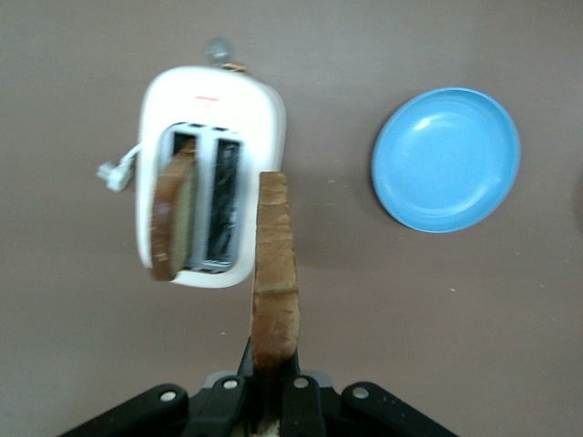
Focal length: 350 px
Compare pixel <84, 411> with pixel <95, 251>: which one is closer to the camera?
pixel <95, 251>
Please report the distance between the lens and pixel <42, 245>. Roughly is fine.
~0.53m
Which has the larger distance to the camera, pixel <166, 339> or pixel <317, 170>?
pixel <166, 339>
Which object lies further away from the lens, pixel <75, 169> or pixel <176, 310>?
pixel <176, 310>
